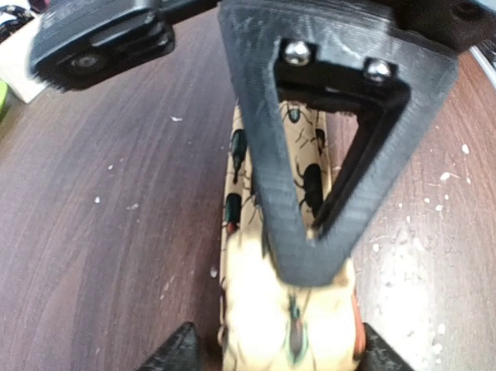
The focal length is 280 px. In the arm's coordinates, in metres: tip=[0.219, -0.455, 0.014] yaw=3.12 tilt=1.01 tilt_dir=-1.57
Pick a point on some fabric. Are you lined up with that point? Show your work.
Fabric: pixel (285, 334)
Where the gripper would land if lowered vertically: (275, 339)
Error right in the picture ≈ 0.003 m
Error up in the picture ≈ -0.001 m
Picture right, in the arm's axes = (cos(yaw), sin(yaw)) = (cos(3.12), sin(3.12)) = (-1.000, 0.022)
Picture up, in the arm's axes = (-sin(yaw), cos(yaw)) = (-0.022, -1.000)
Move = error right × picture right + error up × picture up = 0.003 × (-1.000, 0.022) + (-0.001) × (-0.022, -1.000) = (-0.003, 0.001) m
Goal = tip + move = (0.219, -0.455) + (-0.003, 0.001) = (0.216, -0.454) m
Distance to move = √((-0.003)² + 0.001²) = 0.003 m
Lined up (within 0.02 m)? 0.003 < 0.02, so yes
